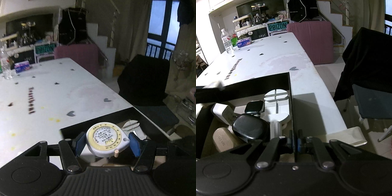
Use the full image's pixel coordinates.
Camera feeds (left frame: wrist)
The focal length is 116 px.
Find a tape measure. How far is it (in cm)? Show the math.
Location: (107, 139)
Endpoints: (89, 151), (120, 129)
Span in pixels = sqrt((120 - 89)^2 + (151 - 129)^2) = 38 px
True span: about 4.6 cm
Distance = focal length * true span / span in pixels = 116 * 4.6 / 38 = 14.0 cm
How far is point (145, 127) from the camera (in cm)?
27.7
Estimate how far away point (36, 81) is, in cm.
53.5
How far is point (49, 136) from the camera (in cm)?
27.6
